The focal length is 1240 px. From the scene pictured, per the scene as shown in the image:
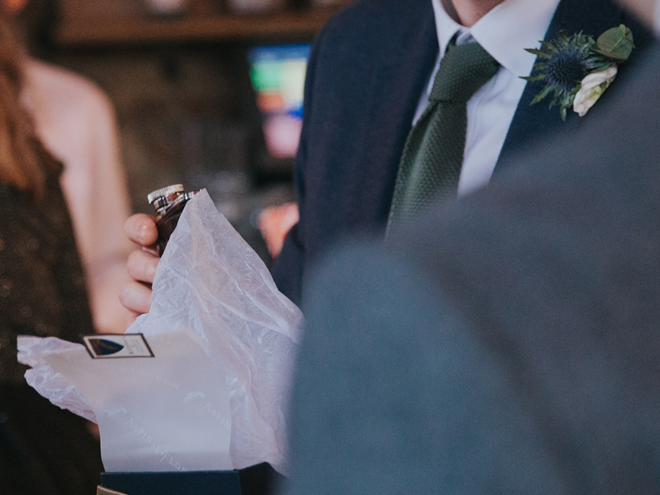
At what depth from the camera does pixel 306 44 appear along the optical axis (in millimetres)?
3932

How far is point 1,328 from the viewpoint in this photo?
1.96 meters

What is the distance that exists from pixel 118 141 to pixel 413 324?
360 cm

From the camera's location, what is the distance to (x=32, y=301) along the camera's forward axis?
2008 millimetres

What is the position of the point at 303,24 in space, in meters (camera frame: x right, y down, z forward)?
(-0.08, -0.69, 3.83)

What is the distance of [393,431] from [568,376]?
7 cm

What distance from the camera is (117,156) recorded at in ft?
10.7

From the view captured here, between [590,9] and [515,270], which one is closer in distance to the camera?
[515,270]

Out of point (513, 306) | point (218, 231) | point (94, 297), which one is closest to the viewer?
point (513, 306)

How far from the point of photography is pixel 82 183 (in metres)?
3.06

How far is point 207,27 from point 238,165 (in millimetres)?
441

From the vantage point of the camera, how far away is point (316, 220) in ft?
5.09

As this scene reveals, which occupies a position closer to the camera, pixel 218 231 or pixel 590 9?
pixel 218 231

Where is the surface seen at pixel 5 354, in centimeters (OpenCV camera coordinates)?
(-52, 17, 196)

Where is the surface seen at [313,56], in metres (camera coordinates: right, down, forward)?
(-0.02, -0.26, 1.71)

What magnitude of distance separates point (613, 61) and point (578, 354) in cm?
86

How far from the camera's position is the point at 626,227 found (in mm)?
478

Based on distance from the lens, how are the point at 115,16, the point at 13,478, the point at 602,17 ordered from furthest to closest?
1. the point at 115,16
2. the point at 13,478
3. the point at 602,17

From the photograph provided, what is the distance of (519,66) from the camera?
1411 millimetres

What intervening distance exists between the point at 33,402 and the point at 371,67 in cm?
82

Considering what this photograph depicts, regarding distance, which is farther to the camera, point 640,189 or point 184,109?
point 184,109

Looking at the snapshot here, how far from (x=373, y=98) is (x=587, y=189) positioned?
109cm

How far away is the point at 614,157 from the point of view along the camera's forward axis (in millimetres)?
495
